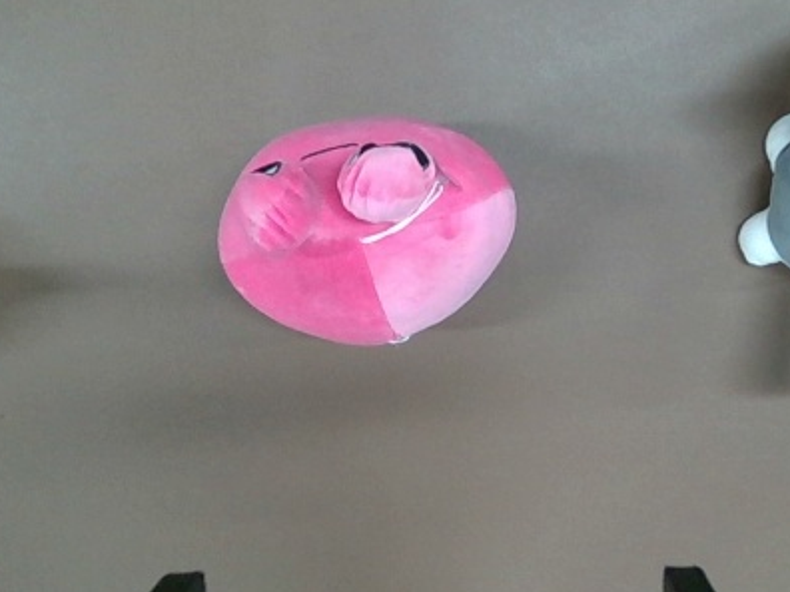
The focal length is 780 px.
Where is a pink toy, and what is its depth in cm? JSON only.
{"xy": [366, 228], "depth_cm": 42.9}
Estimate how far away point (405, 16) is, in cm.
54.7
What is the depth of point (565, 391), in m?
0.608
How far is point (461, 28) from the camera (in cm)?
54.9
